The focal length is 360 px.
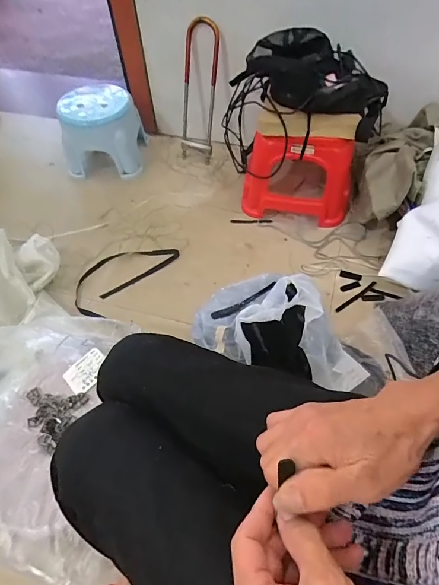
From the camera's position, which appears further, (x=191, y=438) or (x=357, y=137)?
(x=357, y=137)

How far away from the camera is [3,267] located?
2.887 feet

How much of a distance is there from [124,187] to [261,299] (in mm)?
723

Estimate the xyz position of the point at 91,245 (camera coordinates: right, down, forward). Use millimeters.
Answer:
(-372, -135, 1054)

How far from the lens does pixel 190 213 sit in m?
1.143

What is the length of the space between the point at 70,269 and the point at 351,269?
0.787 meters

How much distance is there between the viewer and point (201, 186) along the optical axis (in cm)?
123.3

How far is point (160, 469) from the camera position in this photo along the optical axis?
0.337 meters

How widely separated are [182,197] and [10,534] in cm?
95.4

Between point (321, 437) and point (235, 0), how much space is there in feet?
3.750

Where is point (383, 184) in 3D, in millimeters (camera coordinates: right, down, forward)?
(424, -278, 940)

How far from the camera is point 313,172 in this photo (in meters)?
1.134

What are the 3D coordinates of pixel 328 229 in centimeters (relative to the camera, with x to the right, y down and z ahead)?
(33.0, -18.9, 109.8)

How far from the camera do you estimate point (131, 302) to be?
0.950 metres

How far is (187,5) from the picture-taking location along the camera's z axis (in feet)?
3.389

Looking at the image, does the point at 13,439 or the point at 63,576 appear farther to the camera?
the point at 13,439

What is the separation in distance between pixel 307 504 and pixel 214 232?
36.32 inches

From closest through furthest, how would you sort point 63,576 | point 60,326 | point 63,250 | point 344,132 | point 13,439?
point 63,576, point 13,439, point 60,326, point 344,132, point 63,250

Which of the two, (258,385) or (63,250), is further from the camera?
(63,250)

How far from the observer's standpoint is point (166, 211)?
1.145 m

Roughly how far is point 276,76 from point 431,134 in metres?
0.480

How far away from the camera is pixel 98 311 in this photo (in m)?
0.948

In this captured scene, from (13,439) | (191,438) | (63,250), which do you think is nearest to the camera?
(191,438)
